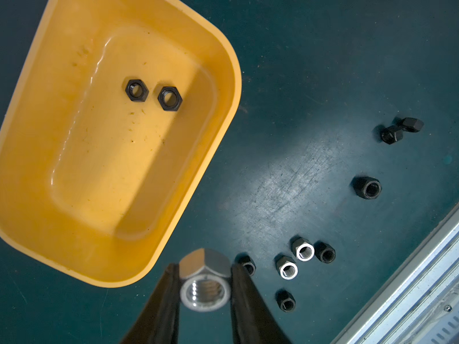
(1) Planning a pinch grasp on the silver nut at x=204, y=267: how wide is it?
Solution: about 2.1 cm
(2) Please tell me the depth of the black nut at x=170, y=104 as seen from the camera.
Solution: about 21.8 cm
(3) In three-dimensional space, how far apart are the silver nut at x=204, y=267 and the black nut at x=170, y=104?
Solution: about 17.7 cm
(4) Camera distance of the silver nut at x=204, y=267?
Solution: about 8.1 cm
